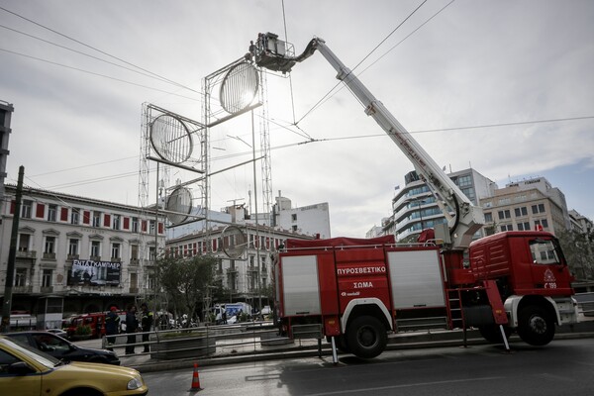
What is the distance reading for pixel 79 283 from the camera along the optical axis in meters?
50.6

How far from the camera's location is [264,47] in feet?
54.7

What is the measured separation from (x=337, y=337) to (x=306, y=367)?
4.27ft

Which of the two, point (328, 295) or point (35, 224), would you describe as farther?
point (35, 224)

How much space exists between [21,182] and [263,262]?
57510mm

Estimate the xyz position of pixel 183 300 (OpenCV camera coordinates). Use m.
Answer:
(-5.76, 5.21, 21.22)

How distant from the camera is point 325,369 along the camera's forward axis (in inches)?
409

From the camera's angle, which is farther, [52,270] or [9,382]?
[52,270]

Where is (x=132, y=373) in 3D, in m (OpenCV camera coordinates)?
(-2.41, 2.56, 6.09)

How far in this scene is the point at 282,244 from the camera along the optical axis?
12.1 m

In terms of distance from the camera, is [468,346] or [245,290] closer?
[468,346]

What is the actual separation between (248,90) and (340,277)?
512 inches

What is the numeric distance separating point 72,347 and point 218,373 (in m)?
3.84

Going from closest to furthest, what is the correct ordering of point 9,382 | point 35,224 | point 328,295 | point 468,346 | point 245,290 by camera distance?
point 9,382
point 328,295
point 468,346
point 35,224
point 245,290

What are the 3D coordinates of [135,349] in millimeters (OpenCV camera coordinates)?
(-7329, 6880, 18906)

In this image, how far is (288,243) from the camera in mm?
12008

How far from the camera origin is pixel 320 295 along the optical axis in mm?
11305

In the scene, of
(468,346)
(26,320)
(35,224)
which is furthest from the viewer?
(35,224)

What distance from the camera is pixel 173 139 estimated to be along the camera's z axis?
22984 mm

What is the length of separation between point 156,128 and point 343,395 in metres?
18.2

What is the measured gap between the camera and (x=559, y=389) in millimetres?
7031

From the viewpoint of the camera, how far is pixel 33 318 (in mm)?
36969

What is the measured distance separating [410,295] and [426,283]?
603 mm
